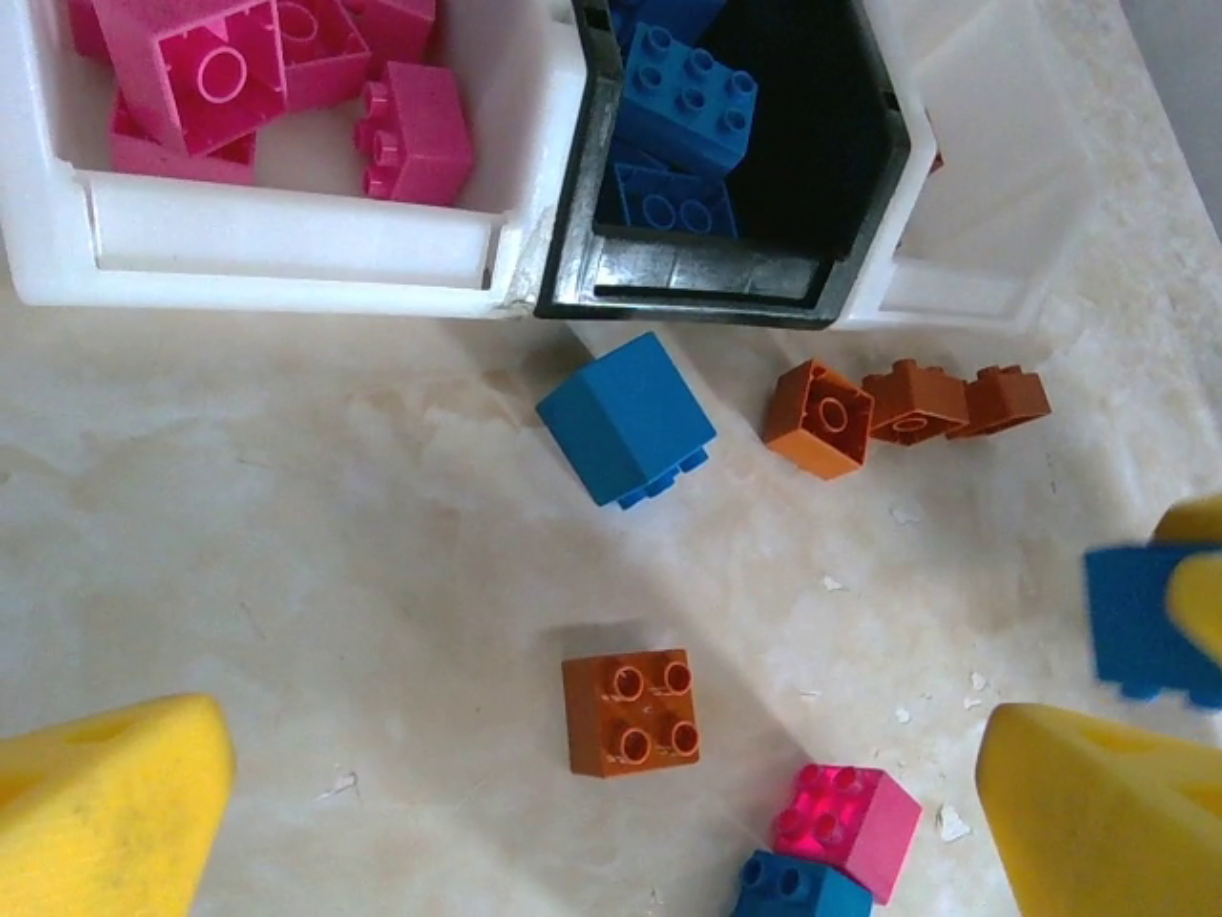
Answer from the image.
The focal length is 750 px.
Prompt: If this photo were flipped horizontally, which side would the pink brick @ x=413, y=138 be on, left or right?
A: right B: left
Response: A: right

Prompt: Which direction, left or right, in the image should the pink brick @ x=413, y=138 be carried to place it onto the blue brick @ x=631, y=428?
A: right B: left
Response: A: right

